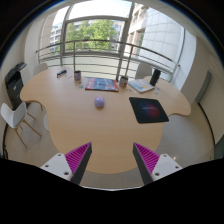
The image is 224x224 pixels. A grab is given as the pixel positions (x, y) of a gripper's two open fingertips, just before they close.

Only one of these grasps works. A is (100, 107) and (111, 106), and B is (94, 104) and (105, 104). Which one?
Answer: B

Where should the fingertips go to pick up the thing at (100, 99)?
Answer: [[93, 102], [105, 103]]

